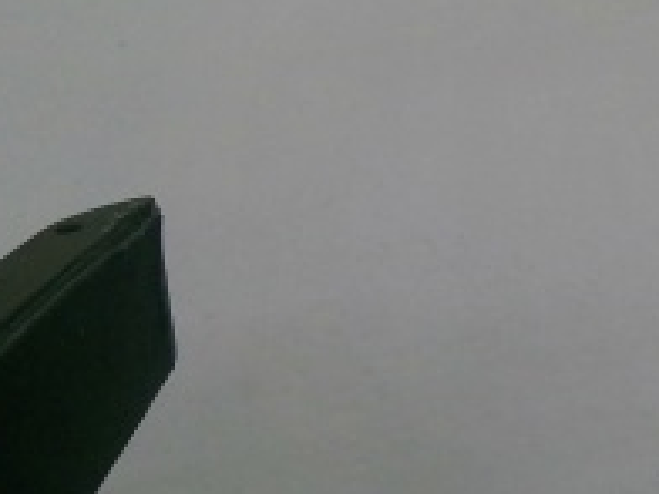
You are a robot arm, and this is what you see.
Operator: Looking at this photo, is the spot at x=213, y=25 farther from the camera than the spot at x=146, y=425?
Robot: Yes.
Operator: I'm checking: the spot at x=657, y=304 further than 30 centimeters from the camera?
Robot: No.
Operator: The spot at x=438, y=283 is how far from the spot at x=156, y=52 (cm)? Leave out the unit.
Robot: 15.1
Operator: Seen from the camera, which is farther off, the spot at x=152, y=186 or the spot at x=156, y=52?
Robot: spot at x=156, y=52
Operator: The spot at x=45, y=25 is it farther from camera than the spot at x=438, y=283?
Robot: Yes.
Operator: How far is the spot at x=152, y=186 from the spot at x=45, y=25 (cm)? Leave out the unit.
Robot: 11.7
